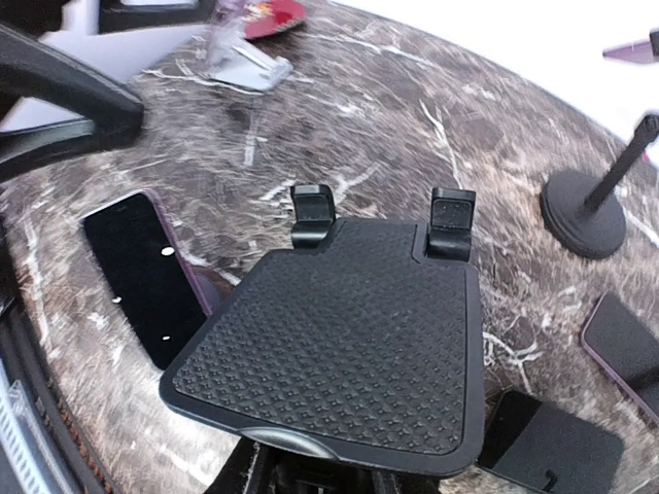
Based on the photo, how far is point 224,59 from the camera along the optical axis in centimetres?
47.3

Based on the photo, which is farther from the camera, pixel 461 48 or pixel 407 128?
pixel 461 48

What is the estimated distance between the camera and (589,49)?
33.1 cm

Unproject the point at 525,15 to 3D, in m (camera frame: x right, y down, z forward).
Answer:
(0.294, -0.331, 0.369)

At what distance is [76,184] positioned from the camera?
0.415 metres

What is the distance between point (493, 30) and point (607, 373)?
1.609 feet

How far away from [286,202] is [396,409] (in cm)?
30.9

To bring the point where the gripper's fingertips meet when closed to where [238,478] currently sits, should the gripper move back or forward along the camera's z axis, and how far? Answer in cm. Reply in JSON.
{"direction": "back", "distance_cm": 3.4}

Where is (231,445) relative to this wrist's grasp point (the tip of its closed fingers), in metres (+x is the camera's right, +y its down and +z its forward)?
(-0.072, 0.108, 0.157)

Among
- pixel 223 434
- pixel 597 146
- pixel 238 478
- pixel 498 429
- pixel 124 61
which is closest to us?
pixel 238 478

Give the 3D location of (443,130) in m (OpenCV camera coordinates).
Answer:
(0.146, -0.139, 0.384)

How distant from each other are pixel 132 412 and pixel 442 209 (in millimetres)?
308

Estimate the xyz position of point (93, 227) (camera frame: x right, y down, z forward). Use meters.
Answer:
(-0.166, -0.015, 0.222)

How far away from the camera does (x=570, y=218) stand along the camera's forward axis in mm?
295

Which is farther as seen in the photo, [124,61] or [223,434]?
[124,61]

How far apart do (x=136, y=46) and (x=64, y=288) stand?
47.8 cm

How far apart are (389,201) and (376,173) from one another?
0.038m

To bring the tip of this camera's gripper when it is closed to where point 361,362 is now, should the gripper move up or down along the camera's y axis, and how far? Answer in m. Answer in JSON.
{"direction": "up", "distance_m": 0.028}

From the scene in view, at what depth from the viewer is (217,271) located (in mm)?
327

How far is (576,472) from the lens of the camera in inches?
7.76

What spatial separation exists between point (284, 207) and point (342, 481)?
307 millimetres

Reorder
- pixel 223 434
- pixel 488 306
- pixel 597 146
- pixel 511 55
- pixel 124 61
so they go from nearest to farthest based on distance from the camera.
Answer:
pixel 223 434 < pixel 488 306 < pixel 597 146 < pixel 511 55 < pixel 124 61

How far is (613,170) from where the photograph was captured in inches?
9.65

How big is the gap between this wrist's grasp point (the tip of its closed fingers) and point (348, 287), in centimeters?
4.2

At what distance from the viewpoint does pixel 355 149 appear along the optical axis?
380 mm

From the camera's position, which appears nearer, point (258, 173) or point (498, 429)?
point (498, 429)

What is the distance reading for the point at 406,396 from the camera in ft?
0.206
